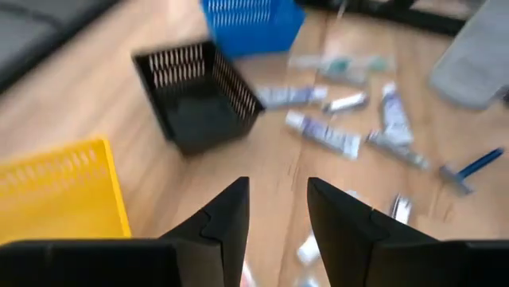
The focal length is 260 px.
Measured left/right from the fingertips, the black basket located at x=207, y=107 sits 3.0 inches left.
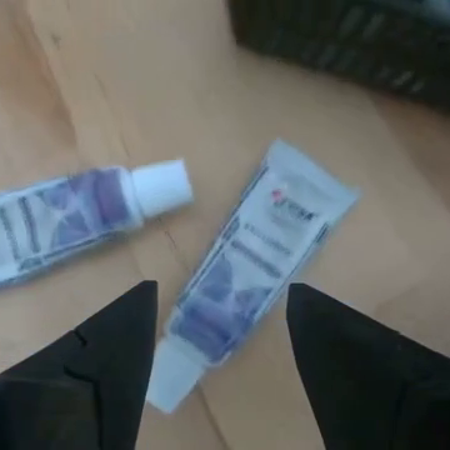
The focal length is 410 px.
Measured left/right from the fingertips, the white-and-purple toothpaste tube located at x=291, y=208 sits 1.0 inches right.
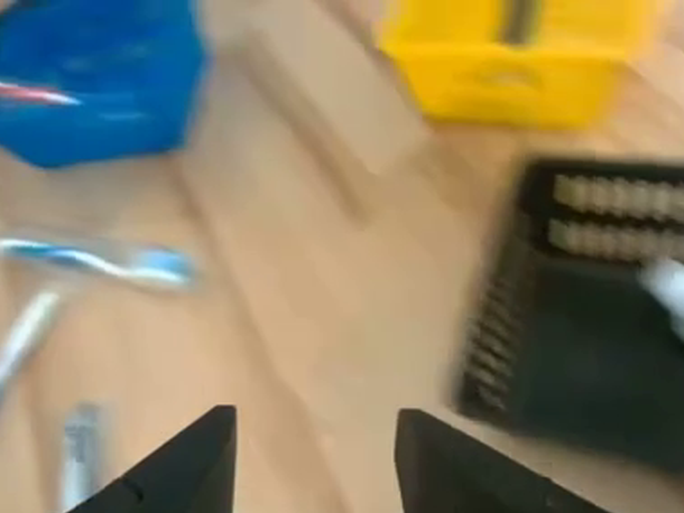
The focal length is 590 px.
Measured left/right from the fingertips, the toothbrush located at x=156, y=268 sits 3.0 inches left.
